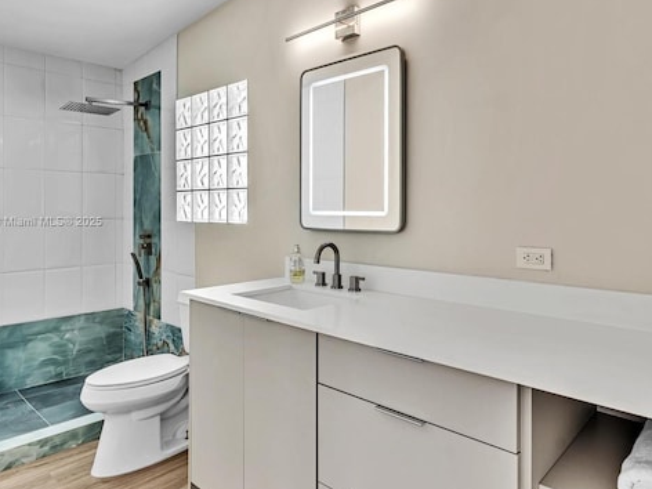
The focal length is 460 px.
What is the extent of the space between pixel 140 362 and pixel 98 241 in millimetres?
1567

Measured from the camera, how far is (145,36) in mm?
3173

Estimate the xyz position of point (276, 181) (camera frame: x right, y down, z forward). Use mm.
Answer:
(-244, -326, 2399)

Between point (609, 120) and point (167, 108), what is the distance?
2.84m

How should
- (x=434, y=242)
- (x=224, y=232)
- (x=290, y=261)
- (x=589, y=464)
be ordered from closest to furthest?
(x=589, y=464) < (x=434, y=242) < (x=290, y=261) < (x=224, y=232)

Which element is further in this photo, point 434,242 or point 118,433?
point 118,433

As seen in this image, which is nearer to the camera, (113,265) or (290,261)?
(290,261)

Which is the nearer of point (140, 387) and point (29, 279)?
point (140, 387)

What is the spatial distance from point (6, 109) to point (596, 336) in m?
3.83

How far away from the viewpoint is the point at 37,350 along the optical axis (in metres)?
3.57

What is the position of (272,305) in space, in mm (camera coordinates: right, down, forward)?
(-181, 213, 1662)

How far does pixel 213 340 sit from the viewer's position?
6.19ft

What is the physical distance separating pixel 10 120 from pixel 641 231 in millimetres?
3840

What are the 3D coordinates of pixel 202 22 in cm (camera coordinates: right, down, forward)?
(-76, -138, 289)

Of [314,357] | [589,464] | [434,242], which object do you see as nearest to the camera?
[589,464]

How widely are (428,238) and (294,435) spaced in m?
0.82

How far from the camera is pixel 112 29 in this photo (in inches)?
120

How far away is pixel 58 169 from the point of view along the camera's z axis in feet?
11.8

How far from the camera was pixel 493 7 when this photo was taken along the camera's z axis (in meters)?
1.48

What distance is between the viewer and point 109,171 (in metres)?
3.84

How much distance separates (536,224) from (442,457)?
29.9 inches

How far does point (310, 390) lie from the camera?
146 cm

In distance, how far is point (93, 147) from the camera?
3.75 m
